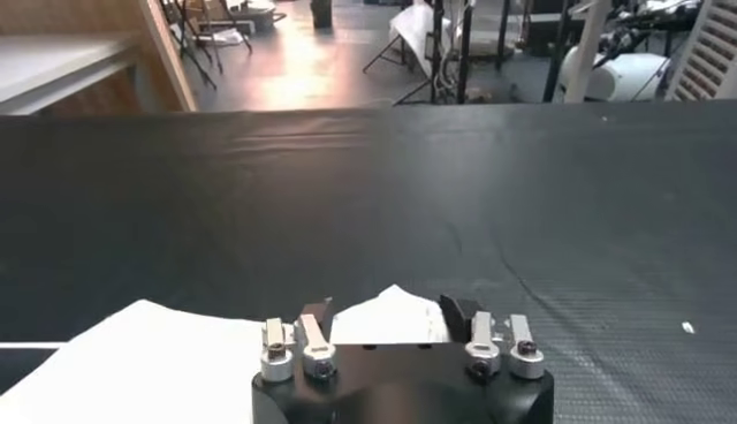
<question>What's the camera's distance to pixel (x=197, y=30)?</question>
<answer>approximately 409.2 cm</answer>
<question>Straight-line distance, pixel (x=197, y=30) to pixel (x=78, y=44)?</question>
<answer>approximately 375.6 cm</answer>
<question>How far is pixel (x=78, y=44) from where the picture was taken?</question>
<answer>approximately 91.4 cm</answer>
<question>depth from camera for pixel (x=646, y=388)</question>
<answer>approximately 18.1 cm</answer>
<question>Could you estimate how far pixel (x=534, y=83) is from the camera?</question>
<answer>approximately 267.4 cm</answer>
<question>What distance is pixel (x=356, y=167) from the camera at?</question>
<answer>approximately 35.7 cm</answer>
